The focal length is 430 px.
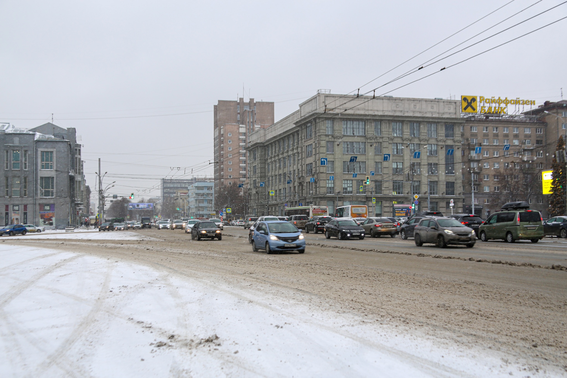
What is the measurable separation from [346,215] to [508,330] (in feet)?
166

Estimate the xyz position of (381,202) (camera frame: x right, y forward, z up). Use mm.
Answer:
(17106, 75438, -2340)

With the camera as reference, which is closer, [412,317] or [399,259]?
[412,317]

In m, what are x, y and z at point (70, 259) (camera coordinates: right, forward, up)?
(-8.30, 16.89, -2.76)

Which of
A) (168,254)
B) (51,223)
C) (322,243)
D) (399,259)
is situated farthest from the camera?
(51,223)

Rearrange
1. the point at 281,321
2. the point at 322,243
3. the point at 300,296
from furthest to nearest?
the point at 322,243, the point at 300,296, the point at 281,321

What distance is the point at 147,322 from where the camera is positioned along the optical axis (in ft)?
21.5

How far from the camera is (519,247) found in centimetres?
2136

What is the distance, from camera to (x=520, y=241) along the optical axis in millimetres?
26062

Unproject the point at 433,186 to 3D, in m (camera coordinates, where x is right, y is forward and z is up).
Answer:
(26.91, 77.69, 0.42)

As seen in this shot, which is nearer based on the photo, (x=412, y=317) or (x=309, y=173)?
(x=412, y=317)

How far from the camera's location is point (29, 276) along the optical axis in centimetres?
1197

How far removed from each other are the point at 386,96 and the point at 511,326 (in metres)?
75.6

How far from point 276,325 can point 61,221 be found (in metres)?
76.2

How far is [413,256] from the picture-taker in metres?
17.4

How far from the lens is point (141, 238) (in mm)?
35906

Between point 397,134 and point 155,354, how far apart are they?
76.1 m

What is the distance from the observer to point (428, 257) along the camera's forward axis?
16719mm

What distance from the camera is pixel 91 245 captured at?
26.8 m

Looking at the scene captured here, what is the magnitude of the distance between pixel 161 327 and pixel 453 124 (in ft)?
265

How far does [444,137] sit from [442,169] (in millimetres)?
5875

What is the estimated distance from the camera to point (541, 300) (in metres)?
7.83

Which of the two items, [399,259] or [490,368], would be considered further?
[399,259]
